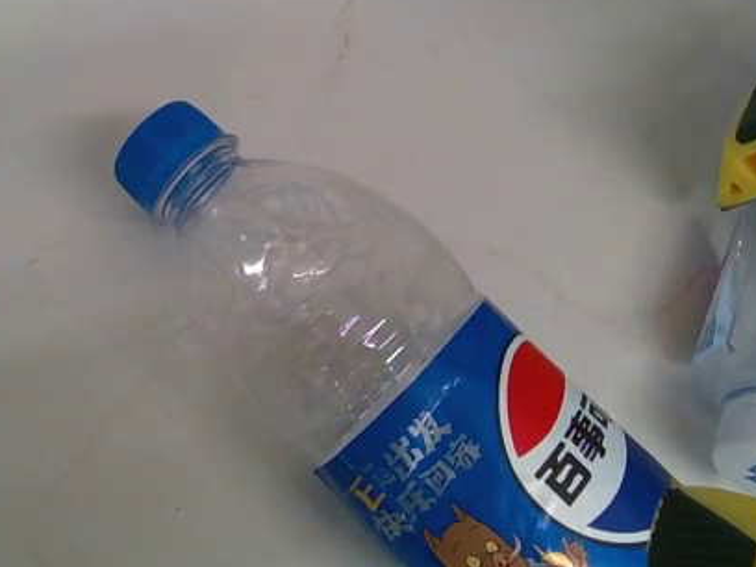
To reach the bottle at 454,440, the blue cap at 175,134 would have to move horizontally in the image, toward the right.
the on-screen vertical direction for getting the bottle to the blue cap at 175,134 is up
